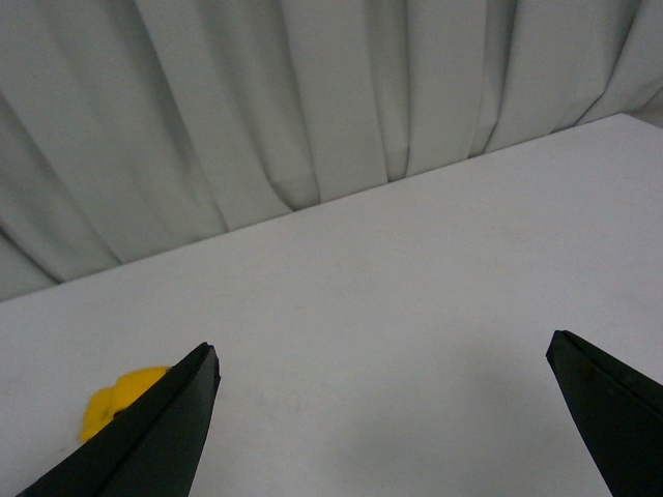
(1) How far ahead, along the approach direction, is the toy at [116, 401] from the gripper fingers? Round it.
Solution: 0.15 metres.
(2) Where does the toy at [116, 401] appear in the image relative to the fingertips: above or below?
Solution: Below.
